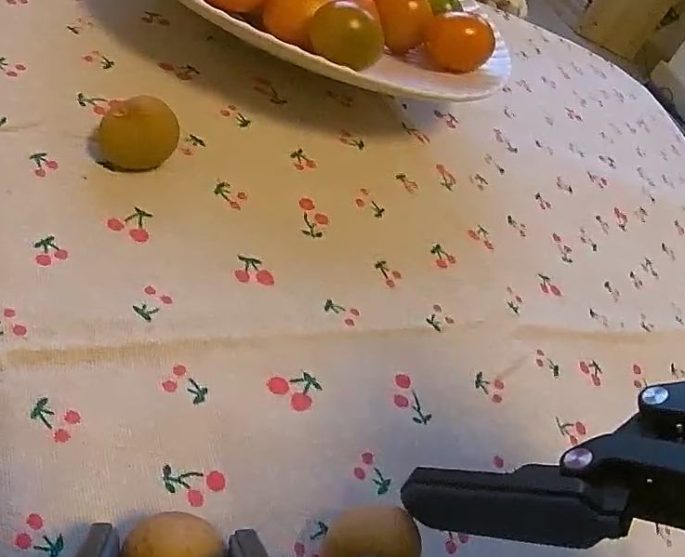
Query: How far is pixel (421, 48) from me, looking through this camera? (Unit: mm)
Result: 347mm
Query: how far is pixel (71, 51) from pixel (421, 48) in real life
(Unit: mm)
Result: 174mm
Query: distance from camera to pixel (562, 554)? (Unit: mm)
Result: 227mm
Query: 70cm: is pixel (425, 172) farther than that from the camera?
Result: no
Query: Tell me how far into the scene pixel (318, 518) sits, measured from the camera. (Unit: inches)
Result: 7.4in
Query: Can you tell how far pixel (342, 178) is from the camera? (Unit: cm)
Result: 28.9cm
